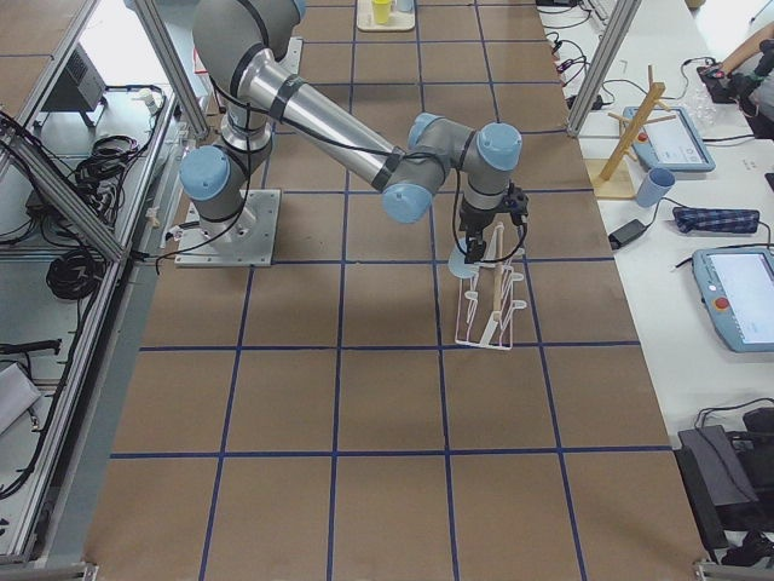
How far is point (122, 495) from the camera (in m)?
0.904
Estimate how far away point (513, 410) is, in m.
0.982
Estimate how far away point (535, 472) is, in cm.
92.3
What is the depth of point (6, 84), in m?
1.491
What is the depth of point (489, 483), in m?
0.913
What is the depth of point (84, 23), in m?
1.717
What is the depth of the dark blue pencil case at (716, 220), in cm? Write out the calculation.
Edge pixels: (675, 220), (758, 220)
Physical size ≈ 23.6 cm
Apparent size = 758 - 675 = 83 px
Focal length ≈ 450 px
Depth = focal length * physical size / apparent size = 450 * 23.6 / 83 = 128.0 cm
